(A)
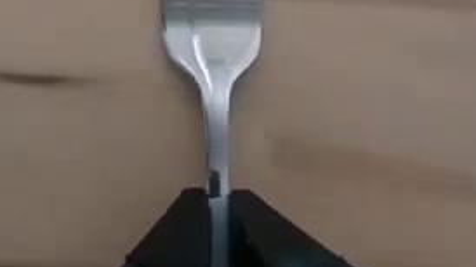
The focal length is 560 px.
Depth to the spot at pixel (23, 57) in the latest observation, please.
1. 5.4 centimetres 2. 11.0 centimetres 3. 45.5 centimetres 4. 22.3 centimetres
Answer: 2. 11.0 centimetres
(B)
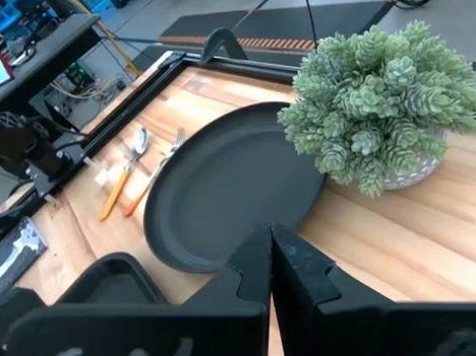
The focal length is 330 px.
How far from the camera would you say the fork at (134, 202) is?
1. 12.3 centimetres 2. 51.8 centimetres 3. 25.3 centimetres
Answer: 2. 51.8 centimetres
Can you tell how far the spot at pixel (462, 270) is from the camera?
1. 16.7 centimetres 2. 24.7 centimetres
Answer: 2. 24.7 centimetres
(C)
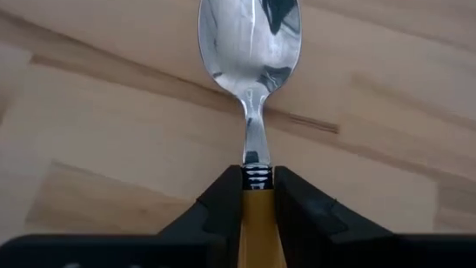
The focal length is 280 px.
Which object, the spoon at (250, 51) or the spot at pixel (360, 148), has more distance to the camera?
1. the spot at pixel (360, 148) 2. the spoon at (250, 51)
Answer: 1. the spot at pixel (360, 148)
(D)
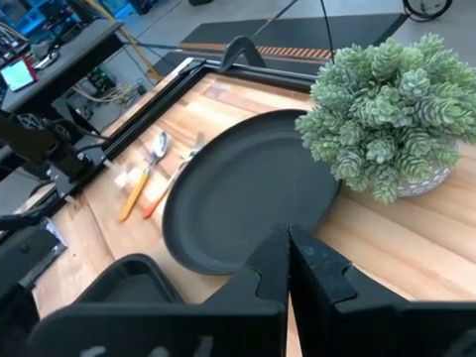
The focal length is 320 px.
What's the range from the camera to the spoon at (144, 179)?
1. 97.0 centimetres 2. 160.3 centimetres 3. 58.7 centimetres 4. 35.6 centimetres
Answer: 3. 58.7 centimetres
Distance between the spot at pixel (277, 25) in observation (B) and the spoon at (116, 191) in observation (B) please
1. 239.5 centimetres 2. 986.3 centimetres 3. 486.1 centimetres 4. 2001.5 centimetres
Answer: 1. 239.5 centimetres
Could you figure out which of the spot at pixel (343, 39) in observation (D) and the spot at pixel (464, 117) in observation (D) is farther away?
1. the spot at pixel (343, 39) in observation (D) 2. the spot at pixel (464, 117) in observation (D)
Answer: 1. the spot at pixel (343, 39) in observation (D)
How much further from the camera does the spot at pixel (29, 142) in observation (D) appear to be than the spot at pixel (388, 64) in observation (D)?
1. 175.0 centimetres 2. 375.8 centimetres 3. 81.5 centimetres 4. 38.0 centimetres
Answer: 4. 38.0 centimetres
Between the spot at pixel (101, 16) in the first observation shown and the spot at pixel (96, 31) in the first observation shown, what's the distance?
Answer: 0.3 centimetres
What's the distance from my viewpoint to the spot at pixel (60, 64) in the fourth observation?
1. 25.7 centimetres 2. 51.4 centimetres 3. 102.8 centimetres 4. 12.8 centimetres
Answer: 3. 102.8 centimetres
